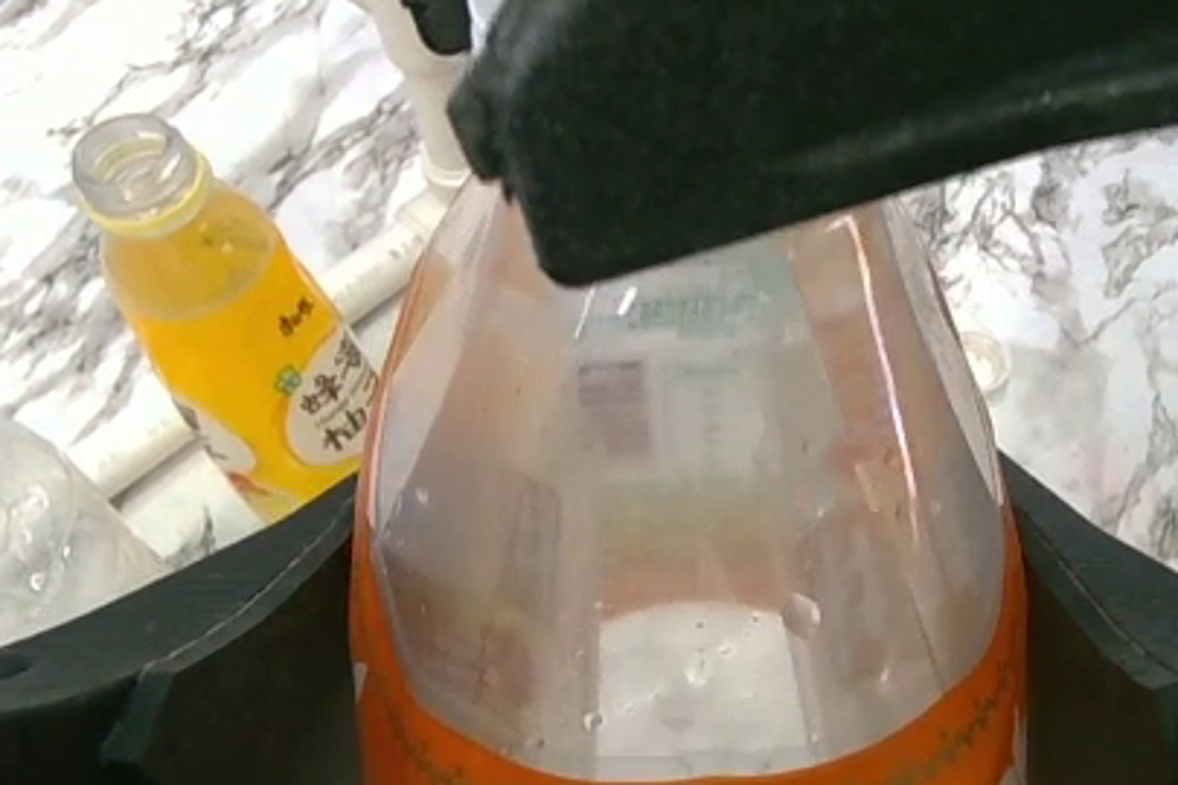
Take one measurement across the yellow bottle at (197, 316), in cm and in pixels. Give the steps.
Real size: about 4.8 cm
Endpoints: (146, 352), (289, 253)
Apparent size = sqrt((289 - 146)^2 + (352 - 253)^2) = 174 px
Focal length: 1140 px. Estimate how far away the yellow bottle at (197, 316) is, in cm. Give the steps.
Distance from the camera = focal length * real size / apparent size = 1140 * 4.8 / 174 = 31.4 cm
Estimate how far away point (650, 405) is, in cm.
9.1
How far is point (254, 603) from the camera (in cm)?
9.0
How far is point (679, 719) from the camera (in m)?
0.091
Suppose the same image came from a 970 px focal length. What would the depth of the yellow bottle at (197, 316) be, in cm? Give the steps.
Distance from the camera = focal length * real size / apparent size = 970 * 4.8 / 174 = 26.8 cm
